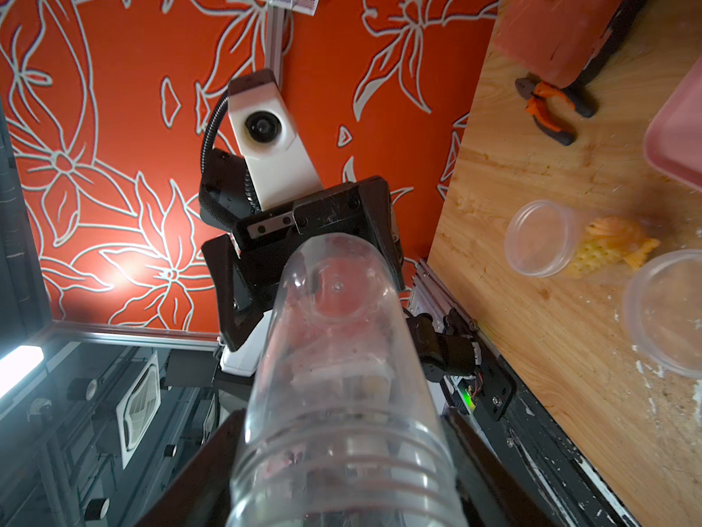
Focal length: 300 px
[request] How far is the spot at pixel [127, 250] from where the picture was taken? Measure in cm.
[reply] 69.5 centimetres or so.
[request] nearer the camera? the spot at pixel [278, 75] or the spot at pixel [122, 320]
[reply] Pretty sure it's the spot at pixel [278, 75].
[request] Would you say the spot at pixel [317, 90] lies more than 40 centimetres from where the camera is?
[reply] Yes
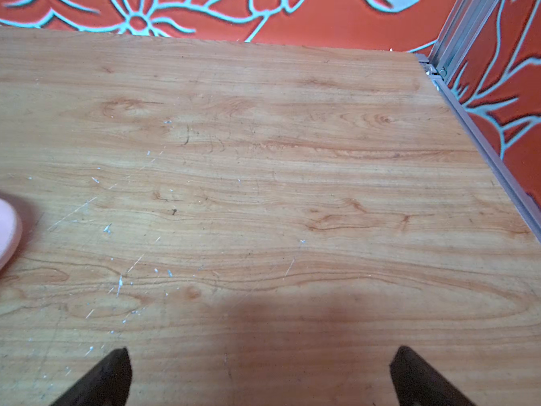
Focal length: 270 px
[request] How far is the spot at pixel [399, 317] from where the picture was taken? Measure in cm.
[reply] 17.0 centimetres or so.
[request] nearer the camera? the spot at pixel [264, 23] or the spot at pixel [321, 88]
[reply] Pretty sure it's the spot at pixel [321, 88].
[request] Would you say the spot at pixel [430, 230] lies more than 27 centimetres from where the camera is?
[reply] No
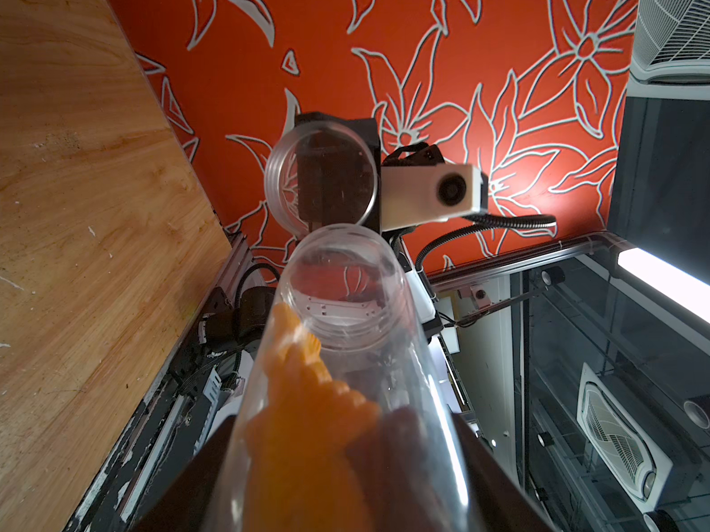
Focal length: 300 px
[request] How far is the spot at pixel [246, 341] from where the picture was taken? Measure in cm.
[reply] 49.8 centimetres or so.
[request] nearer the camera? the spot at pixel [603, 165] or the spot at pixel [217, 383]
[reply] Pretty sure it's the spot at pixel [217, 383].
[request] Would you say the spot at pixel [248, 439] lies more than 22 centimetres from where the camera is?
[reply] No
